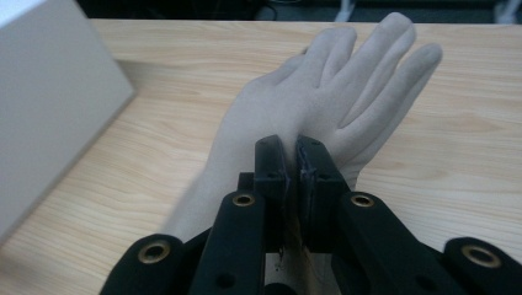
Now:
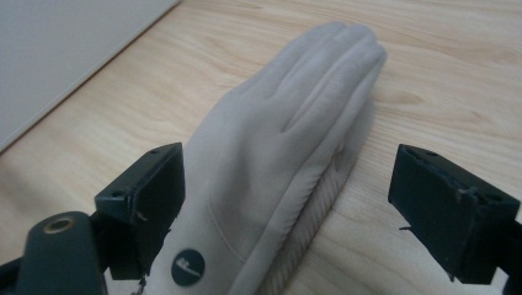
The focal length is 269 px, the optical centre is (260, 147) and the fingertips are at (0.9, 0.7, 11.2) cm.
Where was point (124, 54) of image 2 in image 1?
[95, 143]
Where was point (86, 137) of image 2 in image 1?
[74, 216]
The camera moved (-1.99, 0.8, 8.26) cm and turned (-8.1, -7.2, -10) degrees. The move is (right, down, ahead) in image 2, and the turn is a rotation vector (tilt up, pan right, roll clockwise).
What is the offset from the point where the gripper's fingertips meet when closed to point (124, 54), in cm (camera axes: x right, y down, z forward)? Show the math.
Same point in image 1: (95, 143)
Lens distortion: small
With the camera's turn undone = (95, 143) rotated by (8.1, 7.2, 10) degrees = (142, 82)
Shift in y = 82 − 54 = 28 px
Pixels from centre = 82 − 147 = -65 px
Depth = (focal length × move down − pixels from centre × move ahead) / shift = (269 × 0.8 − (-65) × 8.26) / 28 = (215.2 − (-536.9)) / 28 = 752.1 / 28 = 26.9 cm
Right of the camera = (x − centre x) × depth / focal length = (124 − 260) × 26.9 / 269 = -13.6 cm
Down from the camera = (y − centre y) × depth / focal length = (54 − 147) × 26.9 / 269 = -9.3 cm
Offset = (right, down, depth) − fingertips = (-13.6, -9.3, 26.9) − (0.9, 0.7, 11.2) = (-14.5, -10.0, 15.7) cm
Between the fingers? no
